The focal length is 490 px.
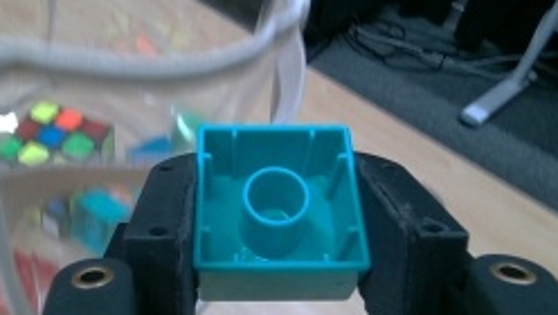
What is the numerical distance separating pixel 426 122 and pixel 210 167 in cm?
162.6

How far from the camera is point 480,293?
0.07 meters

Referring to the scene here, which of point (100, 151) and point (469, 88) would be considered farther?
point (469, 88)

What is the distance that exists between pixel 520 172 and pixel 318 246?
1.61 metres

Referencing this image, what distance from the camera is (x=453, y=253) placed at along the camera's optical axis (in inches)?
2.84

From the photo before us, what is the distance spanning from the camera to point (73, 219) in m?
0.30

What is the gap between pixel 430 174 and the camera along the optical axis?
42.9 cm

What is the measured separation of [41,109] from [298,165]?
262mm

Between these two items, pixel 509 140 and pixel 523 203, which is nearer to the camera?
pixel 523 203

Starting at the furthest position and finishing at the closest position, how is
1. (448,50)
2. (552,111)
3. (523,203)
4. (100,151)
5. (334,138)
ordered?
(448,50) → (552,111) → (523,203) → (100,151) → (334,138)

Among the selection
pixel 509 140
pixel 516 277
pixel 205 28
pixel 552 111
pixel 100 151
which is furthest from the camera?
pixel 552 111

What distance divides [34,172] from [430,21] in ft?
7.49

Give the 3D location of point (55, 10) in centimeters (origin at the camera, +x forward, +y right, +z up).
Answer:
(37.9, -18.0, 11.9)

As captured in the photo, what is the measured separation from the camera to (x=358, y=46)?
1948mm

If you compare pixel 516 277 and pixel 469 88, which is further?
pixel 469 88

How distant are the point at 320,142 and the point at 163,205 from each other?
3.7cm

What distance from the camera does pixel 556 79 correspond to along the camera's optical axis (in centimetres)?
197.4

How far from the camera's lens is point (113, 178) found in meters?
0.14

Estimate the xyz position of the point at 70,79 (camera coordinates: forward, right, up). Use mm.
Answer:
(111, -49, 18)

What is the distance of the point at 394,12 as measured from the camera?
2.21 meters

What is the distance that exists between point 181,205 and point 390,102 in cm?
167.4

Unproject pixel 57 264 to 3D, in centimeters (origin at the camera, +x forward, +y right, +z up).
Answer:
(29.4, -13.8, -6.7)

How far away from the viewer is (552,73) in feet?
6.50
